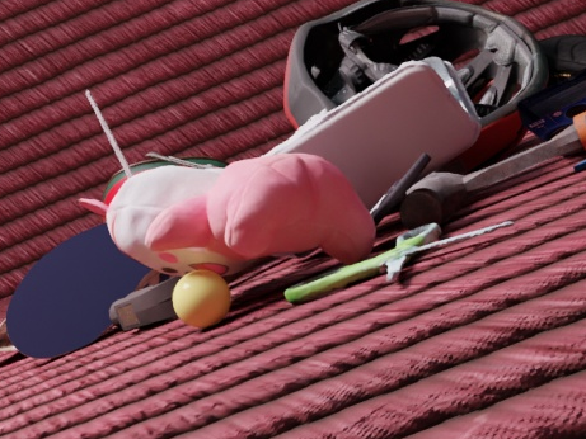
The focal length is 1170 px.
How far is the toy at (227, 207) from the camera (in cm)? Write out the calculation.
Opposite edges: (108, 231), (367, 206)
Real span ≈ 18.9 cm
Apparent span = sqrt((367 - 108)^2 + (231 - 206)^2) = 260 px
Distance from the camera = focal length * real span / apparent span = 1170 * 18.9 / 260 = 85.0 cm
